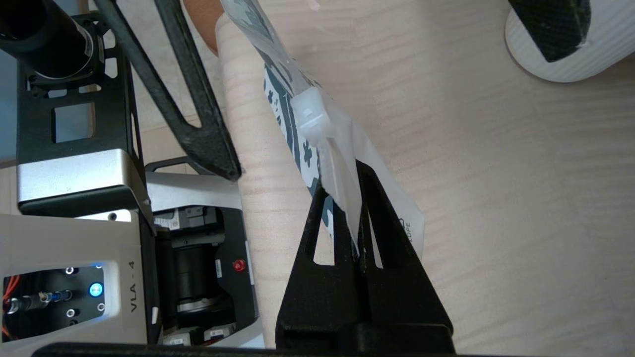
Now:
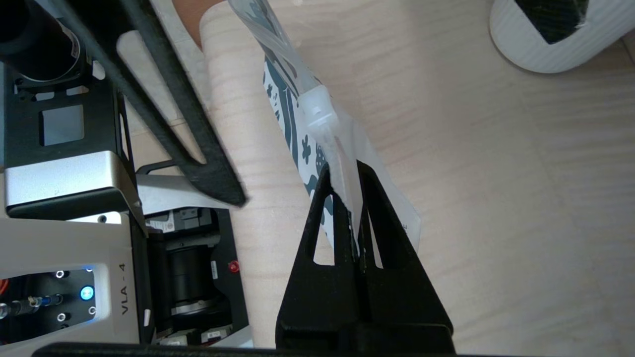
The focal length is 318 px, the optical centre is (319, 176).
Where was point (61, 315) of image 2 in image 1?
[71, 311]
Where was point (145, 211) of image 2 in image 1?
[153, 209]
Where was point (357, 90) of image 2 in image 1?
[373, 95]
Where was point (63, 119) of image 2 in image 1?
[75, 116]
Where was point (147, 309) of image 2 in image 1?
[154, 307]
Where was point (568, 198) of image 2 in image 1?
[581, 207]
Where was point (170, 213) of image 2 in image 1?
[176, 211]
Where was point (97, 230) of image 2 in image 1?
[108, 227]
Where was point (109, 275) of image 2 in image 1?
[119, 273]
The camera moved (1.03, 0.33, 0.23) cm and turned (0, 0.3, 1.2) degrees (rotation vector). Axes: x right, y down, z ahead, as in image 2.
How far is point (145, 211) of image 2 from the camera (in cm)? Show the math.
Same point in image 1: (153, 209)
Lens distortion: small
Without the rotation = (153, 209) rotated by (0, -0.3, -1.2) degrees = (152, 213)
Disparity in x = 152 - 145 = 7 px, too small to triangulate
Depth by eye ~ 80.7 cm
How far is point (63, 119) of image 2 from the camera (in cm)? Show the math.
Same point in image 1: (75, 116)
Lens distortion: small
Without the rotation = (75, 116) rotated by (0, -0.3, -1.2) degrees = (71, 121)
Disparity in x = 71 - 63 = 8 px, too small to triangulate
Depth by eye ~ 45.7 cm
